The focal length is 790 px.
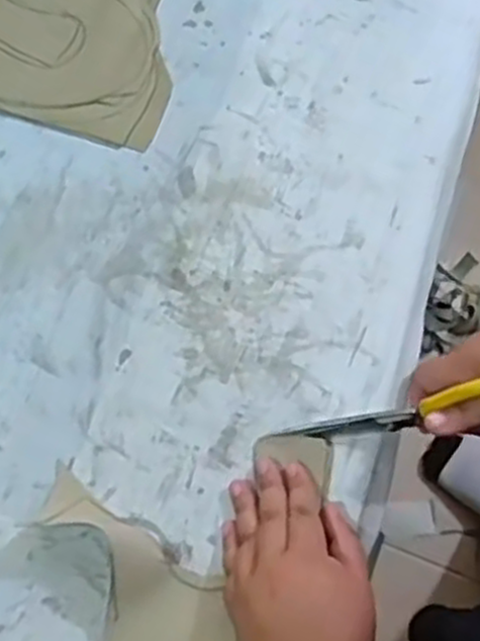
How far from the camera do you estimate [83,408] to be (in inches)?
24.67

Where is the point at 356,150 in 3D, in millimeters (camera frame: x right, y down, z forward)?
(100, -148, 664)

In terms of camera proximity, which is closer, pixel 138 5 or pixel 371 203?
pixel 371 203

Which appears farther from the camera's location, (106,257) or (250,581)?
(106,257)

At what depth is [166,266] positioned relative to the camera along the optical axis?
652mm

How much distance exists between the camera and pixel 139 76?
0.71 m

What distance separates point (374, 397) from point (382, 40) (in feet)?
1.09

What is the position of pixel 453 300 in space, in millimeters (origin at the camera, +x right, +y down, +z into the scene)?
(378, -35, 1372)

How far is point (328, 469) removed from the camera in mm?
582

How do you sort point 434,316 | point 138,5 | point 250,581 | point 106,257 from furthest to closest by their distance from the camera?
point 434,316
point 138,5
point 106,257
point 250,581

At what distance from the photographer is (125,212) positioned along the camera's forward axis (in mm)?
675

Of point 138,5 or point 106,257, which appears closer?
point 106,257

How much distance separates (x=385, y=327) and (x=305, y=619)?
0.698ft

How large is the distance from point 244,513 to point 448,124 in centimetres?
36.0

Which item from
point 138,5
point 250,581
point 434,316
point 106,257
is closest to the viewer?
point 250,581

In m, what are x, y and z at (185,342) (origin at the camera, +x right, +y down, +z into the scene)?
(-0.041, 0.015, 0.630)

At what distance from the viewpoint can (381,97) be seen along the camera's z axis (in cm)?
67.7

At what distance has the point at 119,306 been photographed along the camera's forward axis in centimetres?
64.5

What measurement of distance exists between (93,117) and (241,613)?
1.377 ft

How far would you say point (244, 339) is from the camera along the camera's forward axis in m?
0.63

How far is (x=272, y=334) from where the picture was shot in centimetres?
62.5

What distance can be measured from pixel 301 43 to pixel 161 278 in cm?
25.9

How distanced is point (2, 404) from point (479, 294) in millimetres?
973
